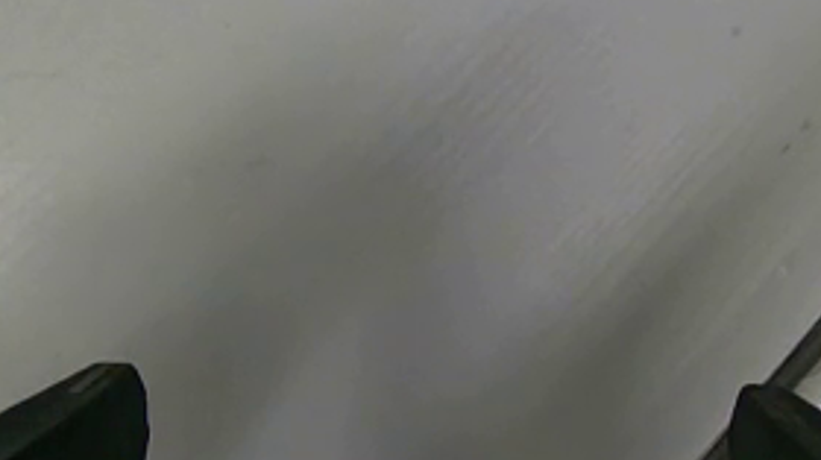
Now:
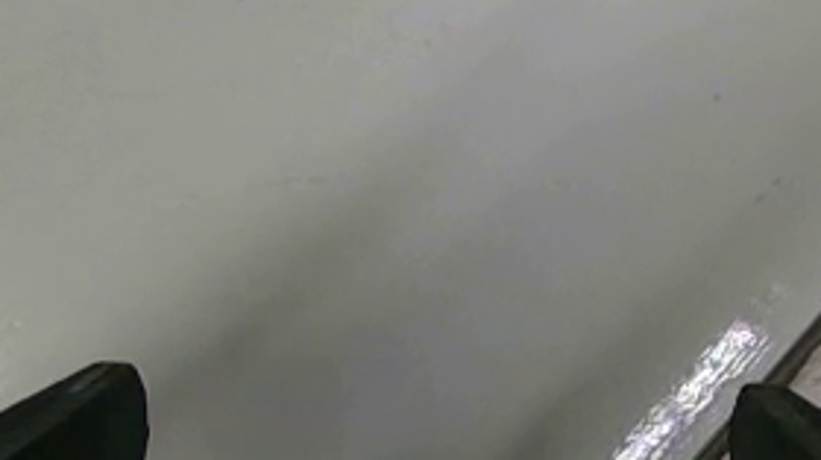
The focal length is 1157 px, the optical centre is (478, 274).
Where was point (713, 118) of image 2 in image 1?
[731, 57]
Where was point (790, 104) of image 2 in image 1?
out of view
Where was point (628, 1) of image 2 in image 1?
out of view
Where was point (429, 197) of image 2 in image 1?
[392, 175]
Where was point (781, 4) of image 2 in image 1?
out of view
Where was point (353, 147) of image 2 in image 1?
[299, 122]
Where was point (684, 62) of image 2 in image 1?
out of view
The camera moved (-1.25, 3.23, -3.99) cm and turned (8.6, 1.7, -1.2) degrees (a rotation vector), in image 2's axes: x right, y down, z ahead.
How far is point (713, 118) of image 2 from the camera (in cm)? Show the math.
Same point in image 1: (731, 57)
Lens distortion: small
Without the rotation = (731, 57) rotated by (-8.6, -1.7, 1.2) degrees = (694, 239)
Parallax in y = 239 - 118 = 121 px
Pixels from centre = 239 - 274 = -35 px
Depth = (focal length * move down - pixels from centre * move ahead) / parallax = (1157 * 3.23 - (-35) * (-3.99)) / 121 = (3737.11 - 139.65) / 121 = 3597.46 / 121 = 29.7 cm
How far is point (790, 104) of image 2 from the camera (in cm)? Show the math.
Same point in image 1: out of view, so can't triangulate
Depth by eye ~ 30.8 cm
